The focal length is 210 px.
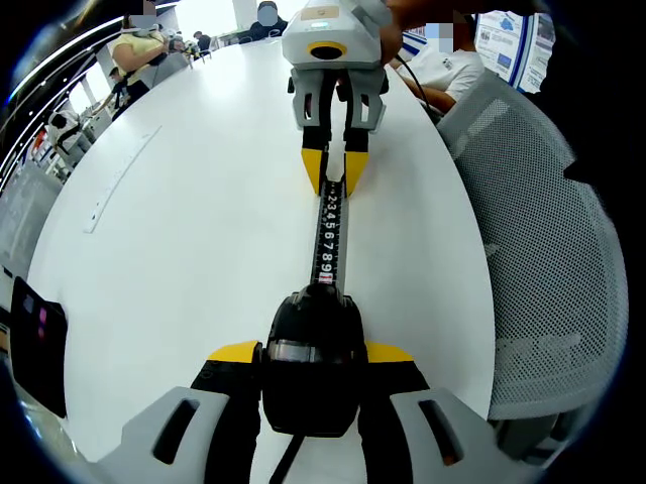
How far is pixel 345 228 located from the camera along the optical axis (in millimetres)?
204

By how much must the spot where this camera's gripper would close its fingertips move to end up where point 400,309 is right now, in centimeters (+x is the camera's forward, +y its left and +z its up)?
(5.6, -6.9, 0.3)

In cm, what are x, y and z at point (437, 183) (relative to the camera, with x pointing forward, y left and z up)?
(23.4, -15.3, 8.0)

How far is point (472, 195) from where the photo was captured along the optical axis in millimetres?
249

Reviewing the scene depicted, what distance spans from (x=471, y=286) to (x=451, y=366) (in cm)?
8.4

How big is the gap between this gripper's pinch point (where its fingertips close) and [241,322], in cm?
8.8

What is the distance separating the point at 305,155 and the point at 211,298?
16.3cm

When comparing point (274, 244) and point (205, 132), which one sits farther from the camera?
point (205, 132)

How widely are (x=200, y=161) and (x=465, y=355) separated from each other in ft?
1.345

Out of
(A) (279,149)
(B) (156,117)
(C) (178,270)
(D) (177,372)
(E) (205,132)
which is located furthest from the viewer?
(B) (156,117)

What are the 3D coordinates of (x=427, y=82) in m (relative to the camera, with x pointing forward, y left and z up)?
(0.688, -0.521, 0.773)

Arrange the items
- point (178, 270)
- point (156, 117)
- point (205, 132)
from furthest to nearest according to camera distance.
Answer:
point (156, 117)
point (205, 132)
point (178, 270)

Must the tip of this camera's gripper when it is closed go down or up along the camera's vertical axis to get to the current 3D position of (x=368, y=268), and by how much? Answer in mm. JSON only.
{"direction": "up", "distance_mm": 37}

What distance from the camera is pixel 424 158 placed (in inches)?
10.03

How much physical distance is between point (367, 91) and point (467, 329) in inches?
9.56

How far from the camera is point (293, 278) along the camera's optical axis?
18.6cm

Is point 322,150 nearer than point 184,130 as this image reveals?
Yes

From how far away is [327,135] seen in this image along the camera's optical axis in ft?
0.620

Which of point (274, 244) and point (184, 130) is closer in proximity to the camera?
point (274, 244)

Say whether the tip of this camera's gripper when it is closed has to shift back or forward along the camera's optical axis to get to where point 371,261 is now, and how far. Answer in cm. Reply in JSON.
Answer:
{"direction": "forward", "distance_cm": 7.6}

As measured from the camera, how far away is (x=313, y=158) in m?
0.194

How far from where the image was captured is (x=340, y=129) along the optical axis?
0.927ft

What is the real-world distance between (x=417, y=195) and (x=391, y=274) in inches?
4.20

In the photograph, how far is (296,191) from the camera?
230 millimetres

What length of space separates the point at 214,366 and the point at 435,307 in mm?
182

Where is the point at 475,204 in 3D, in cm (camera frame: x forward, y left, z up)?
(24.4, -23.0, 6.0)

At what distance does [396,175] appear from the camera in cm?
23.9
